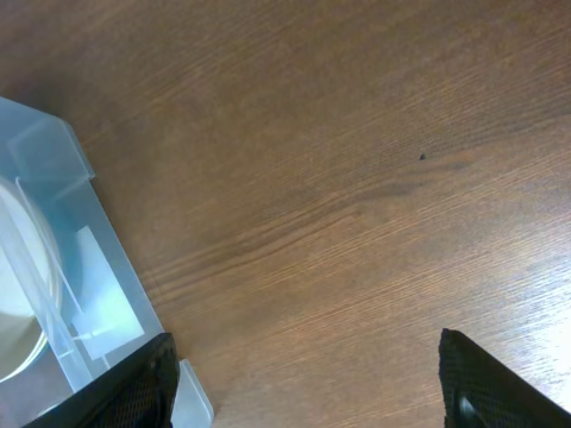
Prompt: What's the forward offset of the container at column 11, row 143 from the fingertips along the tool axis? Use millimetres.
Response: It's 223 mm.

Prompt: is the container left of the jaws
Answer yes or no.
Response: Yes

